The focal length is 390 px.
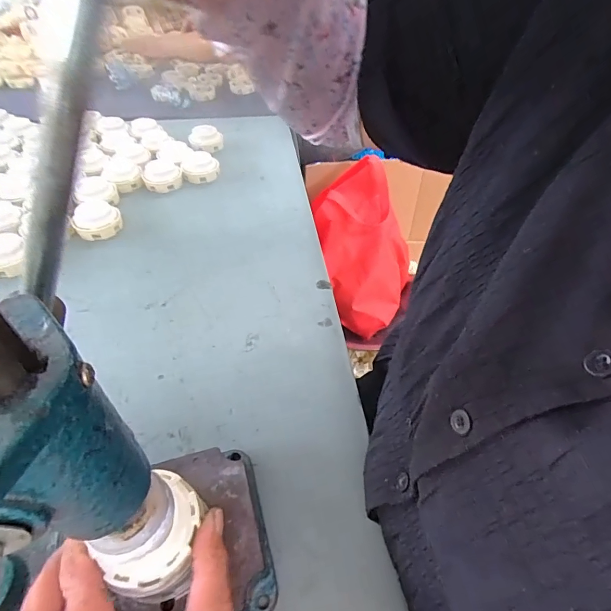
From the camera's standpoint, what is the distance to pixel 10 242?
19.17 inches

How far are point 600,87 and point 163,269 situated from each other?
0.465m

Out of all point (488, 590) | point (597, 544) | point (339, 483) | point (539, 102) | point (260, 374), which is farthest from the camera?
point (260, 374)

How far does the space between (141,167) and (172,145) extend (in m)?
0.086

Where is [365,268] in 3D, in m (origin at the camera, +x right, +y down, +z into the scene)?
(0.138, -0.086, 0.893)

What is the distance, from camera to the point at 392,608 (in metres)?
0.257

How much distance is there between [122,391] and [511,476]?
341 mm

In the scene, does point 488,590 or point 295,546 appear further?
point 295,546

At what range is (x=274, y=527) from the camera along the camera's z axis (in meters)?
0.296

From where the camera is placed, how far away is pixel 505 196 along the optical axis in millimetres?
218

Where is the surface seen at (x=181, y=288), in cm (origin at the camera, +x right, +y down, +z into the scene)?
(-15.5, -2.2, 48.2)

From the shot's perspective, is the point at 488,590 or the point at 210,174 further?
the point at 210,174

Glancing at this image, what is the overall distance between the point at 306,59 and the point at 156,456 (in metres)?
0.330

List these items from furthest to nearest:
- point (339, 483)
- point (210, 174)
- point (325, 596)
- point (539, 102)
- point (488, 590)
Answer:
point (210, 174)
point (339, 483)
point (325, 596)
point (539, 102)
point (488, 590)

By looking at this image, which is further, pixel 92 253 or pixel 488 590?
pixel 92 253

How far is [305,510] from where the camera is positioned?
302 mm

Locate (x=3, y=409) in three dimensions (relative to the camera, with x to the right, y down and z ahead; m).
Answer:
(-0.084, 0.029, 0.108)

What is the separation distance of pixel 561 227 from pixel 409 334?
122mm

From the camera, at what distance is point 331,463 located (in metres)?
0.327

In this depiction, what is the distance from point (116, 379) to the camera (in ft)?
1.261

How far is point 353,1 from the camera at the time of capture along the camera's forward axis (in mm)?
260

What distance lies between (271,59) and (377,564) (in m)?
0.350

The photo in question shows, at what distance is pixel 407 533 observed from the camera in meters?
0.247
